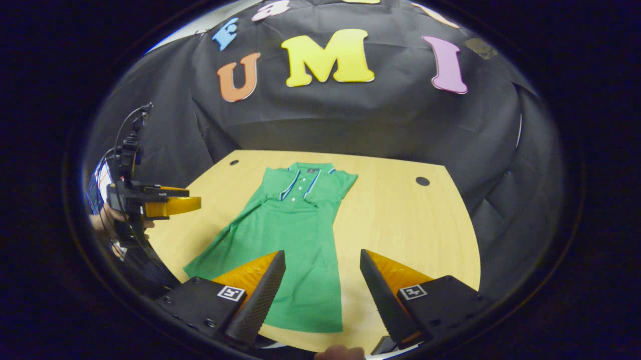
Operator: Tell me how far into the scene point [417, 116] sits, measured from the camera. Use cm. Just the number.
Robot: 46.7
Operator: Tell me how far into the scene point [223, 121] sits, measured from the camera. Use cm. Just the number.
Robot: 74.1
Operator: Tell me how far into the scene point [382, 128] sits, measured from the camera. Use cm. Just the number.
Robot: 55.8
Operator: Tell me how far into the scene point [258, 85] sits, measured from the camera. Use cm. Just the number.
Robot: 56.4
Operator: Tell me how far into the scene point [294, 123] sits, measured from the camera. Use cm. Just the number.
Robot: 65.5
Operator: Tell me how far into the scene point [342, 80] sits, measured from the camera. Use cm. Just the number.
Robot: 47.2
